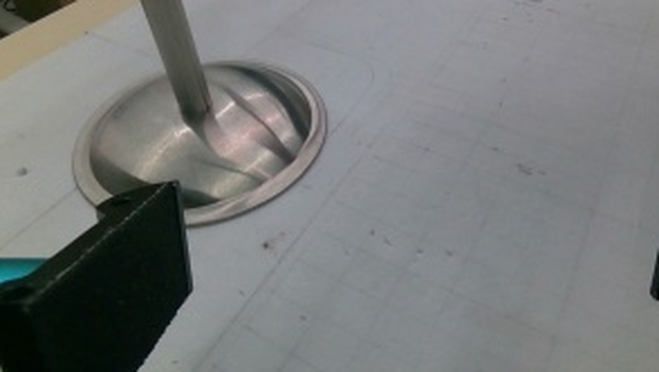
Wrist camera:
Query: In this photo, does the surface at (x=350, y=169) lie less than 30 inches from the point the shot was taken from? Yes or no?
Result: Yes.
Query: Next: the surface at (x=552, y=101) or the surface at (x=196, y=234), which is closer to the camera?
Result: surface at (x=196, y=234)
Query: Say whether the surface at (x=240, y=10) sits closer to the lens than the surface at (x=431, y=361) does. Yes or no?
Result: No.
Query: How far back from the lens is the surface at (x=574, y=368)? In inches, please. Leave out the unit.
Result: 7.5
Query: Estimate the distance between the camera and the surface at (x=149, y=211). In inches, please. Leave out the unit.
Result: 3.4
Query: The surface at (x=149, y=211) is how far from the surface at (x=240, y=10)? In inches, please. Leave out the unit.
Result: 14.7
